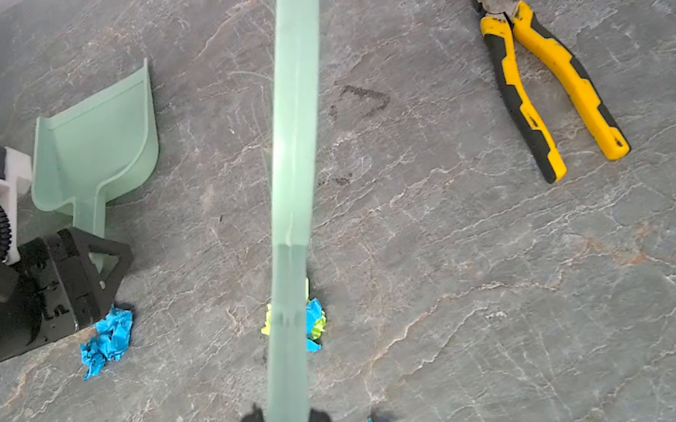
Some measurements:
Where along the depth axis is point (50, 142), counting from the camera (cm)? The camera is 44.2 cm from point (50, 142).
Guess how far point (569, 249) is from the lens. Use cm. 31.1 cm from the camera.
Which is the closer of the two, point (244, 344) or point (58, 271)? Should be point (58, 271).
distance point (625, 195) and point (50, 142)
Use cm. Looks like 51.5 cm.
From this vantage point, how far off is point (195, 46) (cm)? 42.2 cm.
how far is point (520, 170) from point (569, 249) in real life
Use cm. That's roughly 5.7 cm.
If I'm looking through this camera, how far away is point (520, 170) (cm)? Roughly 32.7 cm.
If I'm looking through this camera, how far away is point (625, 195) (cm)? Approximately 31.0 cm.
